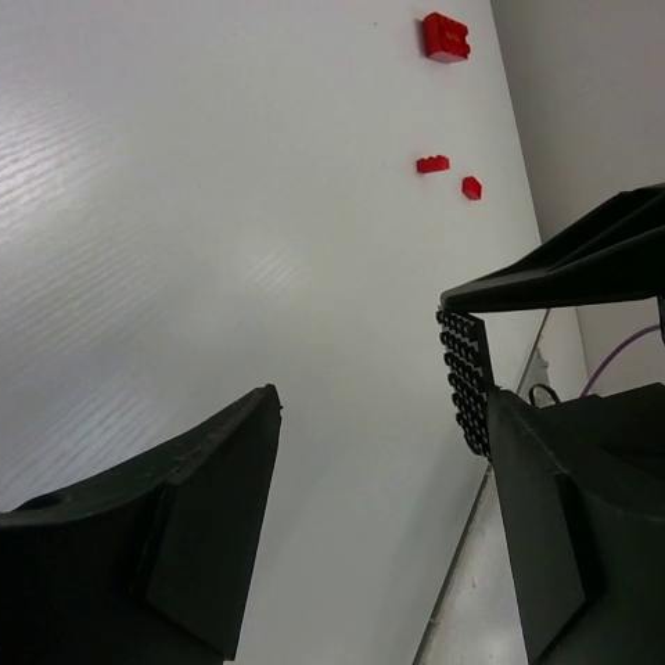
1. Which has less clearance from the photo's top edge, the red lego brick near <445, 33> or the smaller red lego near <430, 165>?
The red lego brick
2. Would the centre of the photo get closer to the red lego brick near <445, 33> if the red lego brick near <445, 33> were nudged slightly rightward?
No
